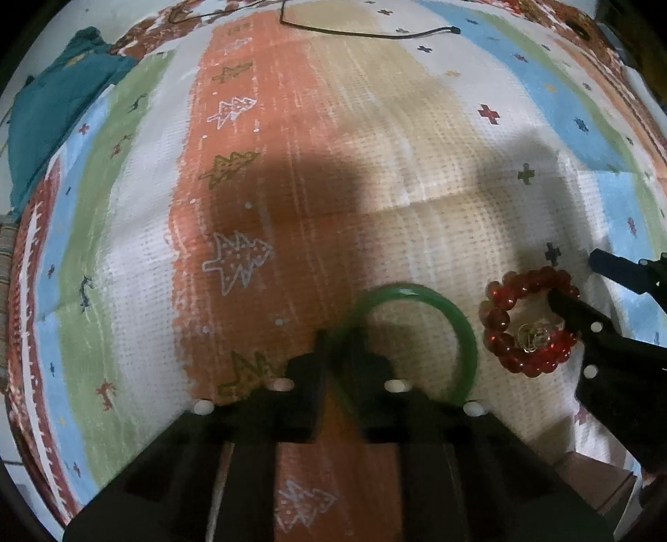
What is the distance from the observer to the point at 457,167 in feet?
0.434

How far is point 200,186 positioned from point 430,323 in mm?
156

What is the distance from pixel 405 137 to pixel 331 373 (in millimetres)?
141

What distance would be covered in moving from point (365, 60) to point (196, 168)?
0.166m

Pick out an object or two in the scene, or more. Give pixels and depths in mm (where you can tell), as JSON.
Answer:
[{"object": "teal cloth", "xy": [50, 104]}, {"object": "green bangle", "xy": [458, 329]}, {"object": "red bead bracelet", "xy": [495, 321]}, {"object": "black cable", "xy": [367, 35]}, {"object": "small gold charm", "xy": [533, 335], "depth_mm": 109}]

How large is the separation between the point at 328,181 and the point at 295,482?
0.160 meters

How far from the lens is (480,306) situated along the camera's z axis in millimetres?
117

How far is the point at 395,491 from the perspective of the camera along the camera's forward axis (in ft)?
0.310

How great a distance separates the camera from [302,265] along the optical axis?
0.126 metres

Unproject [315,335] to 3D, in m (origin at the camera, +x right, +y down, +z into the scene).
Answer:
(-0.010, 0.028, 0.116)

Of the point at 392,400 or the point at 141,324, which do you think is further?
the point at 141,324

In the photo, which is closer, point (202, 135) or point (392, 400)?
point (392, 400)

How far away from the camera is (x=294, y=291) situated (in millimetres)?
123

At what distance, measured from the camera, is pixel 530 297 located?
11.4 cm

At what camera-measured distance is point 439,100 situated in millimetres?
146

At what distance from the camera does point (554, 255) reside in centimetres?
11.7

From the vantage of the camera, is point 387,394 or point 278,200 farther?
point 278,200

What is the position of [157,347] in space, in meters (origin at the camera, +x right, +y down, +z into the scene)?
(-0.103, 0.041, 0.117)
